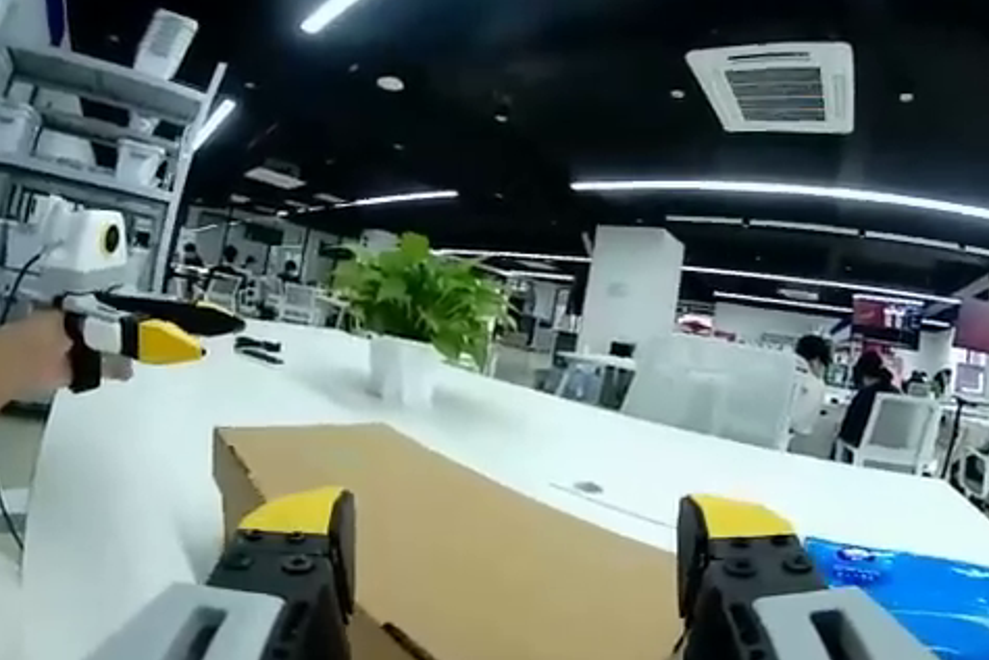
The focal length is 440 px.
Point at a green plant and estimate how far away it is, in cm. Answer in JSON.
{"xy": [404, 292], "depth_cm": 79.2}
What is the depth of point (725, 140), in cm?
284.5
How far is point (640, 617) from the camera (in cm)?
13.7
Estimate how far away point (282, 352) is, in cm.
106.3
